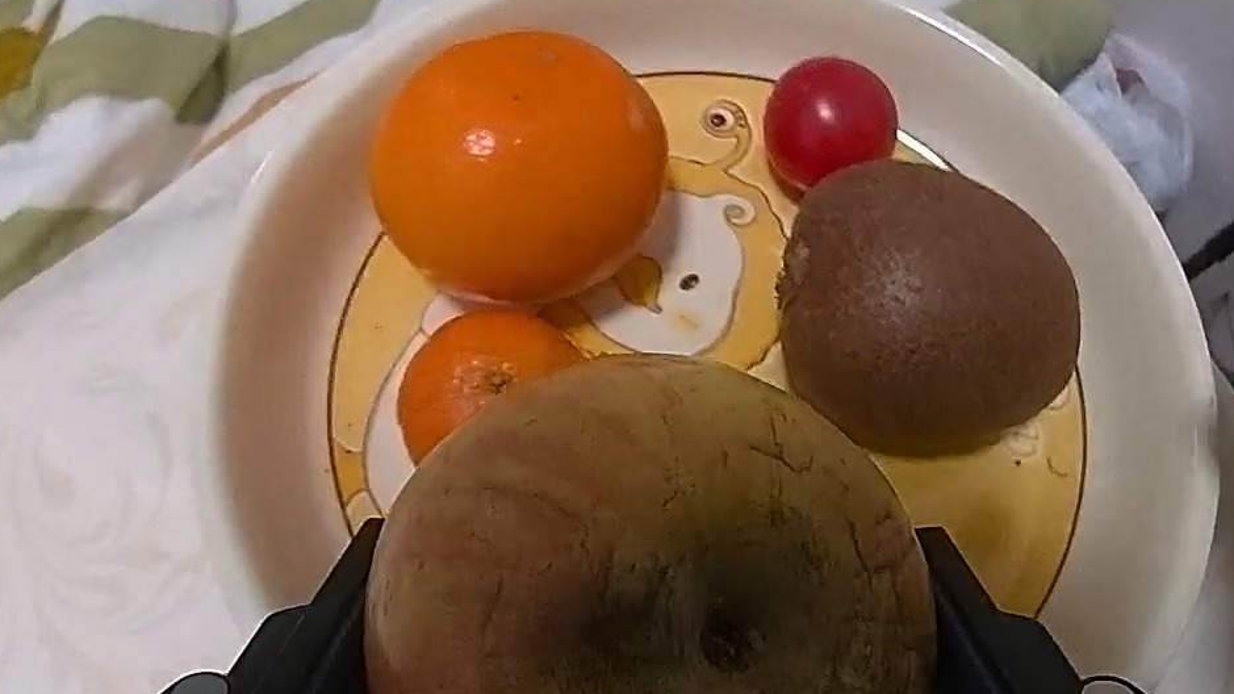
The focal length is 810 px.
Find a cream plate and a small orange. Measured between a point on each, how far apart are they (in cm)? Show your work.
Cream plate: pixel (1083, 519), depth: about 15.0 cm
Small orange: pixel (521, 151), depth: about 13.7 cm
Difference across the image: about 13.4 cm
Depth difference = 15.0 - 13.7 = 1.3 cm
Total distance = sqrt(difference across the image^2 + depth difference^2) = sqrt(13.4^2 + 1.3^2) = 13.5 cm
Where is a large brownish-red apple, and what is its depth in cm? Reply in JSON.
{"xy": [652, 602], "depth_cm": 7.3}
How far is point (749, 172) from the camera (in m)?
0.19
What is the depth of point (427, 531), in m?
0.08
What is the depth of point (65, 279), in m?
0.18
